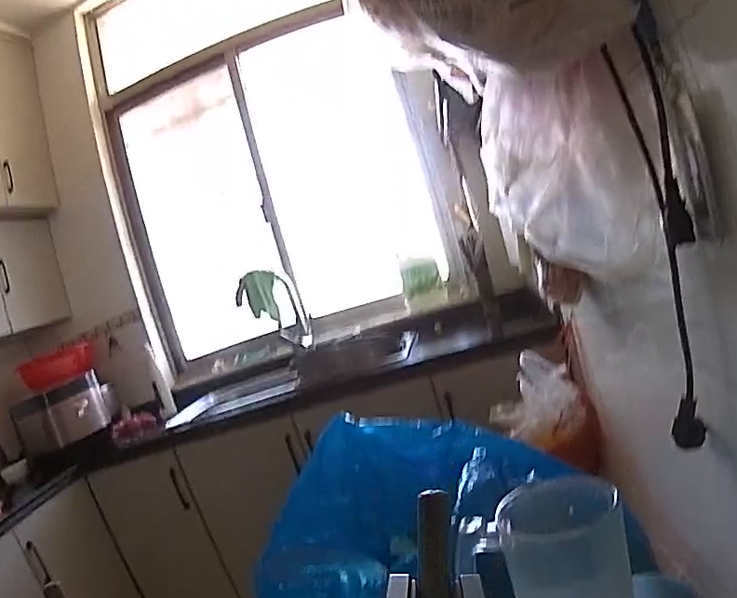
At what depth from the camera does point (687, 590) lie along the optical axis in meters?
0.420

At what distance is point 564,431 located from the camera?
3.586ft

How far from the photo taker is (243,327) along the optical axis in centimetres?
211.6

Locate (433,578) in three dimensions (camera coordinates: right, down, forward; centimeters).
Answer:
(1.3, 5.8, 10.8)

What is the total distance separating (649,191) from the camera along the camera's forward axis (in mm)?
473

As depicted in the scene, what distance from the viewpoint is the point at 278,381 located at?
65.91 inches

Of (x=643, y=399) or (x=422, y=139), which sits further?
(x=422, y=139)

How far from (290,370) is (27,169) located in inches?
51.86

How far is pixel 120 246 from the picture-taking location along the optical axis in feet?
6.667

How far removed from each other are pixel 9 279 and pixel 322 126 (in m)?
1.227

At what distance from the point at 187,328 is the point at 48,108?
1149 mm

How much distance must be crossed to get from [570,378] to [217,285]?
1.381m

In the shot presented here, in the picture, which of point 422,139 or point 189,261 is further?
point 189,261

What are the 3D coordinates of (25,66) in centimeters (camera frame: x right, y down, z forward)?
(-143.1, -107.8, 196.5)

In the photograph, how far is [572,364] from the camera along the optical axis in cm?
120.9

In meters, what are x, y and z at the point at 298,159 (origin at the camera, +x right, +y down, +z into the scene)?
(-0.254, -0.511, 2.018)

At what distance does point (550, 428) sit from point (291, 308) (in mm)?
1019

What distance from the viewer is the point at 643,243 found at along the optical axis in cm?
47.8

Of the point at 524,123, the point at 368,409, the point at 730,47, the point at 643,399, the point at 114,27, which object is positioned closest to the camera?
the point at 730,47

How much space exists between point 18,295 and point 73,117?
749mm

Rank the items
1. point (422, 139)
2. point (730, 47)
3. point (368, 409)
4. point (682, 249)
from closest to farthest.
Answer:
point (730, 47)
point (682, 249)
point (368, 409)
point (422, 139)

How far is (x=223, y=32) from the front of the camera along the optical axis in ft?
6.681

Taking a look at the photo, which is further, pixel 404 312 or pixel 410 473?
pixel 404 312
